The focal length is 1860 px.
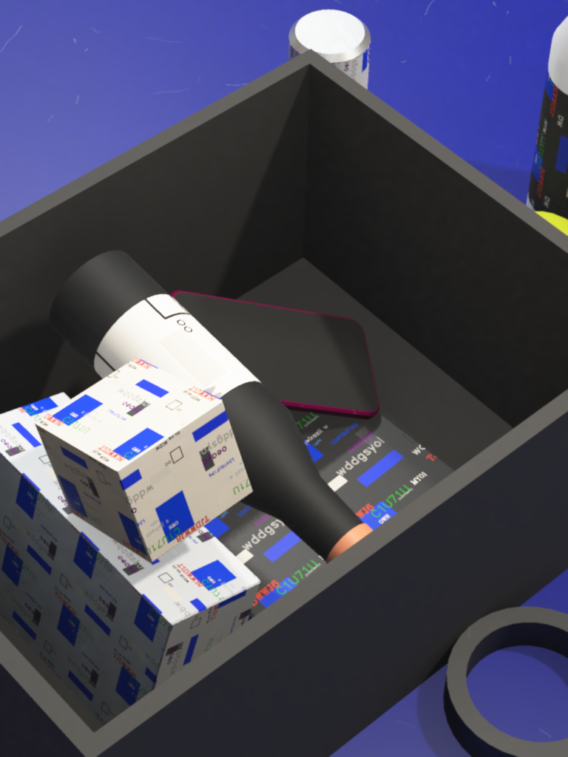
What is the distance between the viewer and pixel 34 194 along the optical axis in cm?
129.2

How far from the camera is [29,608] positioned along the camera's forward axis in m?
1.014

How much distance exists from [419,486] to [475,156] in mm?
315

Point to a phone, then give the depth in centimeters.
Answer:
(293, 352), 112.1 centimeters

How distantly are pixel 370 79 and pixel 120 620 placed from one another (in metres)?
0.567

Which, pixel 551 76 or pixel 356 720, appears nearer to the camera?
pixel 356 720

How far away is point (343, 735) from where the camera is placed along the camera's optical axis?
1.003 metres

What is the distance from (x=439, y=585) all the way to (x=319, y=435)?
0.188m

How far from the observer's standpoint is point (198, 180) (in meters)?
1.118

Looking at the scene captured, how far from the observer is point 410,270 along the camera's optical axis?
1.156m

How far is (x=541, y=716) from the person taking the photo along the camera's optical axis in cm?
102.5

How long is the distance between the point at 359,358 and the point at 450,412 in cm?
6.8

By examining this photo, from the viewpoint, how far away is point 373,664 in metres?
0.972

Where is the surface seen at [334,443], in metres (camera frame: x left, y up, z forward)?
(-0.031, -0.039, 1.129)

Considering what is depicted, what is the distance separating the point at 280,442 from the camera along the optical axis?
0.987 metres

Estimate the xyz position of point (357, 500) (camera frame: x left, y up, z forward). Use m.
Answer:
(-0.044, -0.073, 1.100)

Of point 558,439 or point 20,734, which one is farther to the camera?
point 558,439

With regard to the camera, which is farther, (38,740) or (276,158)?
(276,158)
